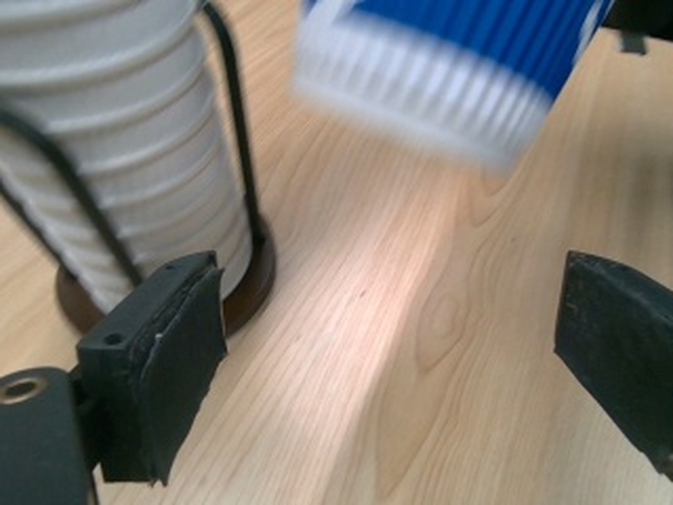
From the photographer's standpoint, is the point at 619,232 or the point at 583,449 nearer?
the point at 583,449

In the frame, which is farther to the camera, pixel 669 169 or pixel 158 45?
pixel 669 169

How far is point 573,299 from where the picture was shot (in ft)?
0.306

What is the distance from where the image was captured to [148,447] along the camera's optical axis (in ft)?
0.222

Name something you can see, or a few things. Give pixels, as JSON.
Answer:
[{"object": "held cup", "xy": [444, 64]}, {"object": "black wire holder", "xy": [249, 289]}]

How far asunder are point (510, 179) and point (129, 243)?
0.226 metres

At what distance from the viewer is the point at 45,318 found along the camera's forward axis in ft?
0.732

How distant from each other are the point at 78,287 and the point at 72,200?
0.088 meters

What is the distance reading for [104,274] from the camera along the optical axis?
0.179m

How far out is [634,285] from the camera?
0.079 m

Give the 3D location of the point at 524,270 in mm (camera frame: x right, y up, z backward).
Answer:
(101, -10, -243)

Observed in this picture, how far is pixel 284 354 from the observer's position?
21.2cm

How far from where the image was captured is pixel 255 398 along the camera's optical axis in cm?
19.9

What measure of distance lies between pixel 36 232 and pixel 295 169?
0.147 metres

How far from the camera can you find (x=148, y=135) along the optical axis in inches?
5.49

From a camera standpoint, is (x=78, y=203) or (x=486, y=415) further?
(x=486, y=415)

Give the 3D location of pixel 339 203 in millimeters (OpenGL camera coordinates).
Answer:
(2, 30, -274)

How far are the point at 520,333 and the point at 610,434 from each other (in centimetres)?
5.5
